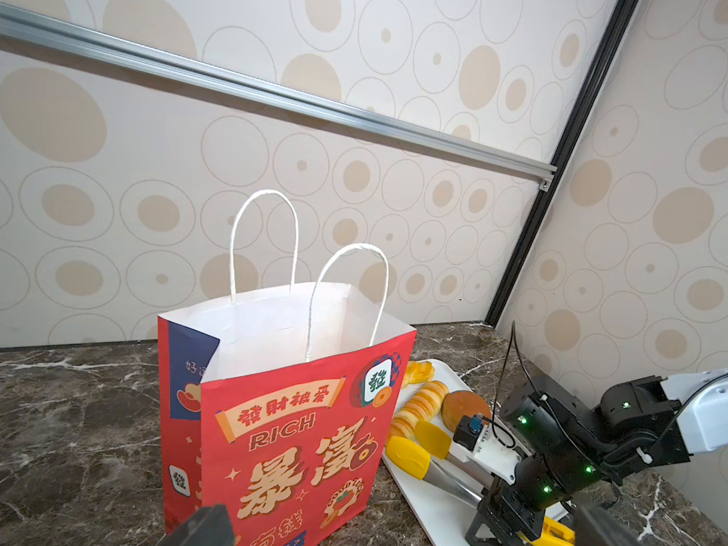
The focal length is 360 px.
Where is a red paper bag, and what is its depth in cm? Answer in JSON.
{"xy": [282, 374], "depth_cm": 27.0}
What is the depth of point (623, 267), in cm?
83.3
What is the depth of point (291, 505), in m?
0.364
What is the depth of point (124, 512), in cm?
40.7
